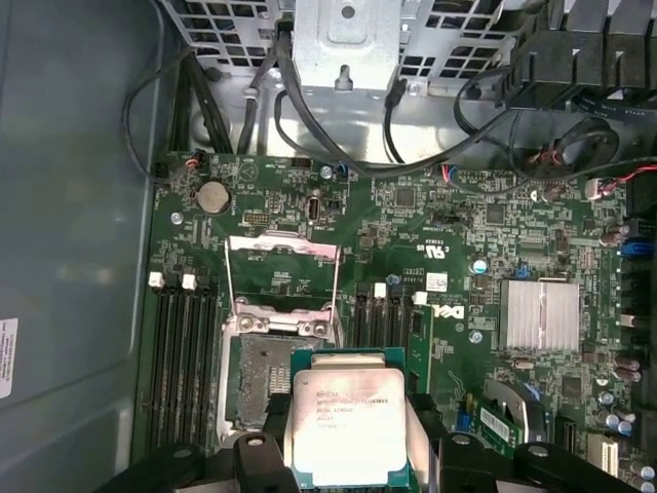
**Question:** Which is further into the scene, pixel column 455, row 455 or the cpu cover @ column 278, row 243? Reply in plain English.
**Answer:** From the camera's viewpoint, the farther of pixel column 455, row 455 and the cpu cover @ column 278, row 243 is the cpu cover @ column 278, row 243.

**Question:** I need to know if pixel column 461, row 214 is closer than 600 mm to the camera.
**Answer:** Yes

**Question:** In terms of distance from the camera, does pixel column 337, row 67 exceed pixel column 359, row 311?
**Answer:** No

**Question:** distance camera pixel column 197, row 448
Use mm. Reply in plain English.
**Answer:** The camera sees pixel column 197, row 448 at a depth of 106 mm.

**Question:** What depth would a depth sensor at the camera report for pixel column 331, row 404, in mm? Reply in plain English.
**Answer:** Pixel column 331, row 404 is at a depth of 154 mm.

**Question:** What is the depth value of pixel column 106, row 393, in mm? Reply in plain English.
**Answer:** The distance from the camera to pixel column 106, row 393 comes out to 226 mm.

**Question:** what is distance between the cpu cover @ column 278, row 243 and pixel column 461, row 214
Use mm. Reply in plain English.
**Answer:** The estimated distance from pixel column 461, row 214 to the cpu cover @ column 278, row 243 is 118 mm.

